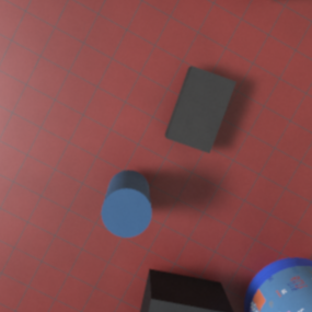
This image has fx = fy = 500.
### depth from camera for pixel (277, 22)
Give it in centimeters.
28.6 cm

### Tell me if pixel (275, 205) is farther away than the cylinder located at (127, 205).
Yes

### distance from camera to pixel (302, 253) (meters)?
0.304 m

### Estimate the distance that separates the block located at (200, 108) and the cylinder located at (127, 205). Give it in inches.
2.7 in

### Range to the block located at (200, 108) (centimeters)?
27.1 cm

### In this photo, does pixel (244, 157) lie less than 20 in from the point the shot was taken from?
Yes

